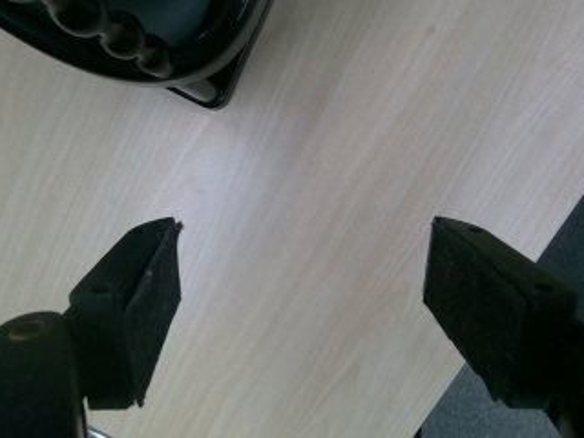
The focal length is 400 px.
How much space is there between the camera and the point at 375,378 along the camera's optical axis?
0.322m

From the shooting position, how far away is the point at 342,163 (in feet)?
0.960

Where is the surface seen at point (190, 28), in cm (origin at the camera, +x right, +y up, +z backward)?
(-4.9, 9.3, -18.9)

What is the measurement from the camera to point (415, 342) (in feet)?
1.036

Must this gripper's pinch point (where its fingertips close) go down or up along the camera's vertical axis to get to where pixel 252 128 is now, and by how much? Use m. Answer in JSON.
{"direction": "up", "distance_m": 0.073}

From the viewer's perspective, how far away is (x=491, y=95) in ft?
0.929

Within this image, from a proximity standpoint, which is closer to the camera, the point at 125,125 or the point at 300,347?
the point at 125,125

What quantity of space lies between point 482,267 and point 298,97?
227 mm

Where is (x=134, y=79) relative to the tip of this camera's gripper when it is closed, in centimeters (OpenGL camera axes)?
(-7.4, 7.1, -6.2)

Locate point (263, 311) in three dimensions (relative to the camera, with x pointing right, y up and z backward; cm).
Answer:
(-2.3, -7.3, -31.3)

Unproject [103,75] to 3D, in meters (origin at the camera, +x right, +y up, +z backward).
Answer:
(-0.085, 0.064, -0.172)

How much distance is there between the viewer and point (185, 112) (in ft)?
0.936

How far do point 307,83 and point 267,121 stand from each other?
0.128 feet

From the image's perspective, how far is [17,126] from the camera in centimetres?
28.6

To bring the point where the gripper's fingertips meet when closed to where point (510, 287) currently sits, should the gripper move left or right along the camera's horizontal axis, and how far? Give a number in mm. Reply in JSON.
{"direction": "right", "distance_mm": 37}

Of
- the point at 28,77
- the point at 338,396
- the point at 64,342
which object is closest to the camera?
the point at 64,342

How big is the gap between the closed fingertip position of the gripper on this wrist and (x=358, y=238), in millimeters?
194

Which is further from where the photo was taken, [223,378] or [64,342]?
[223,378]

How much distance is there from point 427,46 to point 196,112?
0.168m

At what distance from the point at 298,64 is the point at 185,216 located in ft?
0.454

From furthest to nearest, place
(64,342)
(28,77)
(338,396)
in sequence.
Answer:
(338,396) > (28,77) > (64,342)

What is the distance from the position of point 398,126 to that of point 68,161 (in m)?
0.248

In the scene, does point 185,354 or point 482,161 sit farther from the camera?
point 185,354

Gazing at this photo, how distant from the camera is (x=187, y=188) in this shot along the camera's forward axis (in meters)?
0.295

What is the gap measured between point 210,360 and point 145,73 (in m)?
0.233

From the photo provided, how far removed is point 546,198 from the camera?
0.294 metres

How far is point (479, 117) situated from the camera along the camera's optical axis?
286 mm
